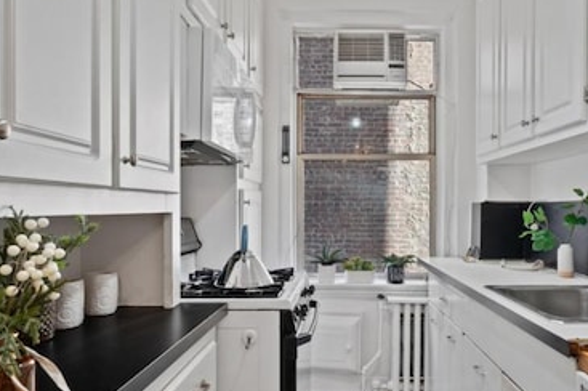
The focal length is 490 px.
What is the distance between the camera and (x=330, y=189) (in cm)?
334

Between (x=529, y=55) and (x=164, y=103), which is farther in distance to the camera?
(x=529, y=55)

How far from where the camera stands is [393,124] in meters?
3.32

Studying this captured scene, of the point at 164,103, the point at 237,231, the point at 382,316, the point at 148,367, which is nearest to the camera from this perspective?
the point at 148,367

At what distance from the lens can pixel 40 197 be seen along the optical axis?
1.02 m

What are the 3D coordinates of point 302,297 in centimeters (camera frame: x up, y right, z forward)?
(-47, 4, 228)

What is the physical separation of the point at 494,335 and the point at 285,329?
729 millimetres

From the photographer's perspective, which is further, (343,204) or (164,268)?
(343,204)

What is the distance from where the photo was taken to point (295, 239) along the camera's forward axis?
3318 millimetres

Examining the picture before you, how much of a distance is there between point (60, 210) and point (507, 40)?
220 cm

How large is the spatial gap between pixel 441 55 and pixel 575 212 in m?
1.42

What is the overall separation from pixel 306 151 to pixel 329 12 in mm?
906

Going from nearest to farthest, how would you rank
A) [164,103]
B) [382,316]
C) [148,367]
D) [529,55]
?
[148,367]
[164,103]
[529,55]
[382,316]

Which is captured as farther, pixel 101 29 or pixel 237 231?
pixel 237 231

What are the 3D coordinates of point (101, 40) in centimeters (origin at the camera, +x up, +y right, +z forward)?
(36, -44, 121)

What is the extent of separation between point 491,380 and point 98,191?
1424 millimetres

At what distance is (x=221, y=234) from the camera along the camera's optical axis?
99.7 inches

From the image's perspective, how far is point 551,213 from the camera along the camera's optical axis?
2.56 meters

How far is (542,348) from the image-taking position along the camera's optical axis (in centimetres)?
126

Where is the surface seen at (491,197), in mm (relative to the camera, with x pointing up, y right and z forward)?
(-15, 1208, 2905)

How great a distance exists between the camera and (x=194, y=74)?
183cm

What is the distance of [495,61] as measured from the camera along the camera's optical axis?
2.55 metres

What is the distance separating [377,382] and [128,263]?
1.88 m
